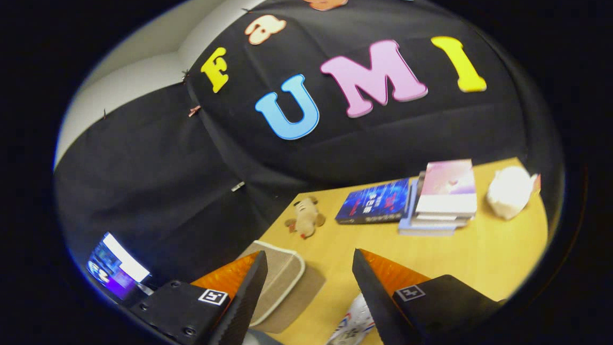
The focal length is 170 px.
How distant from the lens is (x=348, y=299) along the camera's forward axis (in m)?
0.314

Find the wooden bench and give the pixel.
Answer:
[461, 256]

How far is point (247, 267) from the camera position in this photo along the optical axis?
10.5cm

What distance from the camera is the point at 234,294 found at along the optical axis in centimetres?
6.9

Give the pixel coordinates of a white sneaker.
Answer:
[350,325]

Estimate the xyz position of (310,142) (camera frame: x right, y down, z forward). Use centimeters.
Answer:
(1.9, -18.1, 90.4)

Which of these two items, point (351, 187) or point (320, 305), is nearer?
point (320, 305)

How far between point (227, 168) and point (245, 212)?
40.9cm

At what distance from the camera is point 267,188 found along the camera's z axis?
1.282m

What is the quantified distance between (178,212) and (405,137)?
4.424 feet

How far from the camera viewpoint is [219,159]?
1.230 meters

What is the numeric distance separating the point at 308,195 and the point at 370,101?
0.686m

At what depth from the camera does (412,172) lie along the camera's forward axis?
707mm

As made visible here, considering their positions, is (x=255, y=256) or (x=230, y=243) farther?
(x=230, y=243)

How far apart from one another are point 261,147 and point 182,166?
599 mm

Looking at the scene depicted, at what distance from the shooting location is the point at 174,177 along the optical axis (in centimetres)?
93.6

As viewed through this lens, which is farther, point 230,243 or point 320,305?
point 230,243

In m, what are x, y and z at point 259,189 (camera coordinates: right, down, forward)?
(-0.360, 0.149, 1.300)

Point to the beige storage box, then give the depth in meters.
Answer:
(279, 282), 0.310 meters

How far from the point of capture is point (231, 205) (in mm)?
1185
